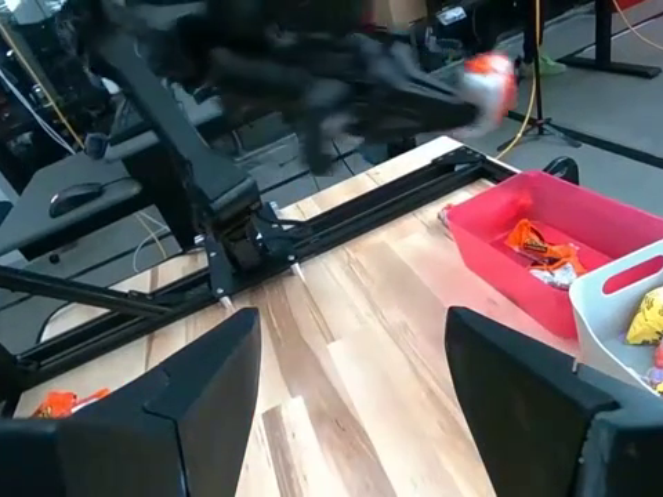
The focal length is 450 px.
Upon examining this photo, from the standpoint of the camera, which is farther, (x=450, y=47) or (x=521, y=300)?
(x=450, y=47)

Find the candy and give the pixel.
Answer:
[489,76]

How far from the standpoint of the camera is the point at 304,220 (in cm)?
73.7

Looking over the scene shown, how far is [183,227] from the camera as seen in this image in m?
0.998

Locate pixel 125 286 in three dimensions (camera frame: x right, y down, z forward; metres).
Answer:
(-0.349, 0.064, 0.743)

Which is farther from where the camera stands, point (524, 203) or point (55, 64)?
point (55, 64)

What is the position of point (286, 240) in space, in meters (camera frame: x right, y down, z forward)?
(-0.065, -0.011, 0.649)

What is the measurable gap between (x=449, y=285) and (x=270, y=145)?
3.255 m

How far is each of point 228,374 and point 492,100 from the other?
0.279 m

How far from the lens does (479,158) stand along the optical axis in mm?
678

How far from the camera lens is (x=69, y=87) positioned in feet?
9.946

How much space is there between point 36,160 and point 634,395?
12.622ft

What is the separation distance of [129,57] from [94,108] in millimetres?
3086

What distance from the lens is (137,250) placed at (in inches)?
111.47

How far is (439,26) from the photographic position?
6.867ft

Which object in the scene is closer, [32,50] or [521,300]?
[521,300]

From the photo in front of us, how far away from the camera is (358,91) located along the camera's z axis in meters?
0.300

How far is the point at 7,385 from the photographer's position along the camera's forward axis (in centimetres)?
58.3
